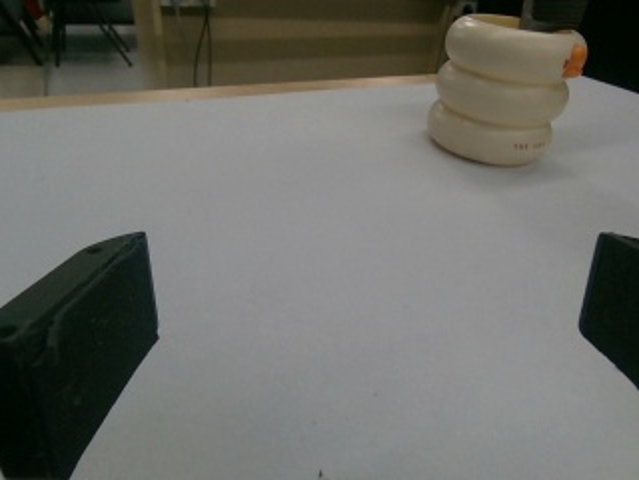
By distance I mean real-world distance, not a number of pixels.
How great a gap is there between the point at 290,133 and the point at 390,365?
0.801 feet

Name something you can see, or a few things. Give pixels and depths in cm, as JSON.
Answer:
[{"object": "holder", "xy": [506, 91], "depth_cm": 31.4}]

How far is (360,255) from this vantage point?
23.6cm

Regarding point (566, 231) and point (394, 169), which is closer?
point (566, 231)

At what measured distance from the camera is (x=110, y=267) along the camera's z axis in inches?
2.94

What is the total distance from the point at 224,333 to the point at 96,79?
2948 mm

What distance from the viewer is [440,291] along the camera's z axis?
21.8 cm

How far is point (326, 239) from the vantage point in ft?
0.804

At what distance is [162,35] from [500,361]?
5.063ft

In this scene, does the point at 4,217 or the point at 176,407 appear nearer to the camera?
the point at 176,407

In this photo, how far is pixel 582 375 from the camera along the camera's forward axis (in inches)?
7.14

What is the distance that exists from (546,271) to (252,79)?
150.0cm

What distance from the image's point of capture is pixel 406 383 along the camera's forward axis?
0.171 m

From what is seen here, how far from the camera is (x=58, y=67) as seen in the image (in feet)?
9.104

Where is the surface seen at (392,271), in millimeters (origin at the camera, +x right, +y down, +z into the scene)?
(38, 16, 227)

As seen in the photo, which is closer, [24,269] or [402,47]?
[24,269]

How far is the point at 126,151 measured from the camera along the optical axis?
31.3cm

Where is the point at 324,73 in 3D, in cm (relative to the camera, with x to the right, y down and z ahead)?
(2.0, -63.8, 165.7)
